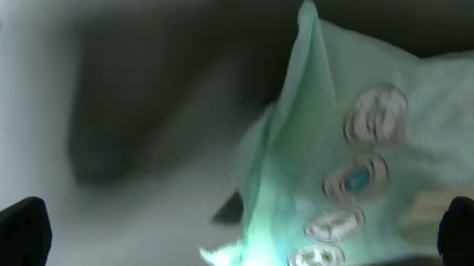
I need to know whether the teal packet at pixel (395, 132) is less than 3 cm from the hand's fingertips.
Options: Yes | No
No
